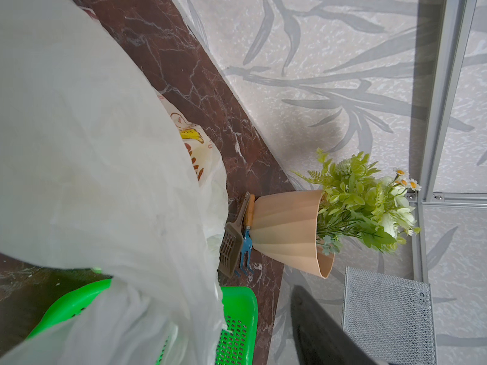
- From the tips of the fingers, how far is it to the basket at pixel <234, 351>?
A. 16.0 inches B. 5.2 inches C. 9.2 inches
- A
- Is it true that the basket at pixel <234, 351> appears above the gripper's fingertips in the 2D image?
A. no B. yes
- A
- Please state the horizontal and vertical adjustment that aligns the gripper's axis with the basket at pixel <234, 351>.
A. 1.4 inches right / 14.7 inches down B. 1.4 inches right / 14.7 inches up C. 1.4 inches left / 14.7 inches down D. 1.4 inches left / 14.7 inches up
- A
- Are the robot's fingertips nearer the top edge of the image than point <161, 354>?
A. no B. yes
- B
